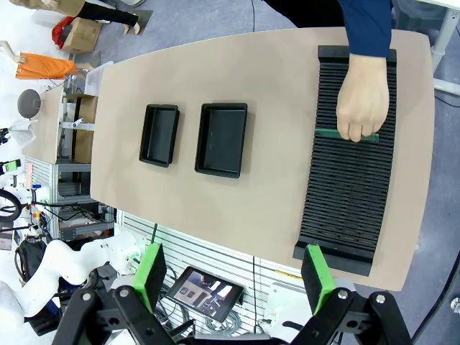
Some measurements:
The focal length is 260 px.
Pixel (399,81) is 0in above the table.
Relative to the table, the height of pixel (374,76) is 7in.
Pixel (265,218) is 0in above the table.
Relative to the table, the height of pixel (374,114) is 6in.
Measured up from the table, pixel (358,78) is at 7in.
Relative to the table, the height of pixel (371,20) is 8in.
